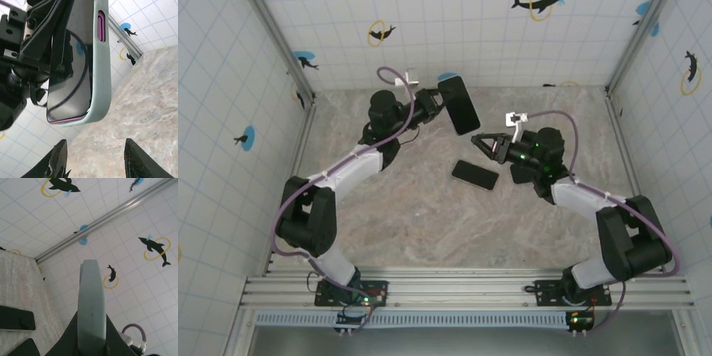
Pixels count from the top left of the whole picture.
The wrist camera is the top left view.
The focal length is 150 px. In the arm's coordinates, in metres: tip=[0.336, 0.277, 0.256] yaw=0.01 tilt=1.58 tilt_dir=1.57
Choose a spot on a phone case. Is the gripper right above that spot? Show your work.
Phone case: at (102, 76)
Going straight down, the gripper lands at: (96, 146)
Offset right in the image ≈ 0.035 m
Offset up in the image ≈ 0.000 m
Image right, in the arm's axes = (cos(yaw), sin(yaw)) = (cos(0.01), sin(0.01)) = (1.000, 0.010)
Image up, in the arm's axes = (-sin(yaw), cos(yaw)) = (-0.010, 1.000)
Move = offset right · image right + offset up · image up = 0.035 · (1.000, 0.010) + 0.000 · (-0.010, 1.000) = (0.035, 0.000) m
Target = tip + move = (0.336, 0.277) + (0.035, 0.000) = (0.371, 0.277) m
Distance to move = √(0.035² + 0.000²) = 0.035 m
Lined up (within 0.02 m)? 0.035 ≥ 0.02, so no
